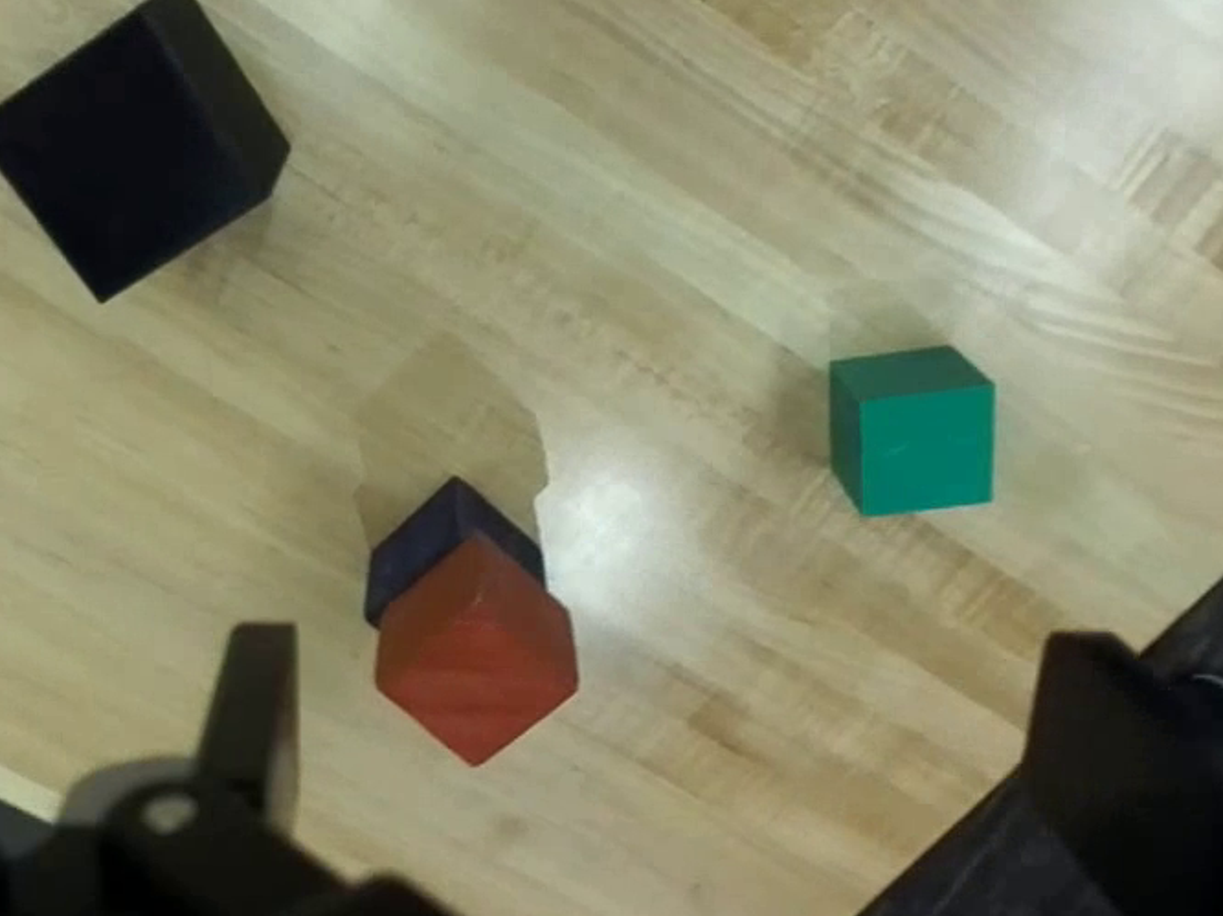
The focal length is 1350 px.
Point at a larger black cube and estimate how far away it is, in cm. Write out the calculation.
Pixel: (129, 156)
Edge pixels: (74, 52), (206, 240)
Size in pixels = √((206 - 74)² + (240 - 52)²) = 230 px
Actual size ≈ 6.5 cm
Distance = focal length × actual size / size in pixels = 1350 × 6.5 / 230 = 38.2 cm
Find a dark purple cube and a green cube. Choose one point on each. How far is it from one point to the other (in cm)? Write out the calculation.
Dark purple cube: at (415, 560), depth ≈ 50.2 cm
Green cube: at (928, 446), depth ≈ 46.2 cm
Offset in the image plane ≈ 18.0 cm
Depth offset = 50.2 - 46.2 = 4.0 cm
Straight-line distance = √(offset in the image plane² + depth offset²) = √(18.0² + 4.0²) = 18.4 cm
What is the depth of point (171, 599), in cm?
55.6
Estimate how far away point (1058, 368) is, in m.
0.494
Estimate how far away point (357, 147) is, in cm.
46.8
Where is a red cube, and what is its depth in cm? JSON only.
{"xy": [474, 652], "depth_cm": 44.4}
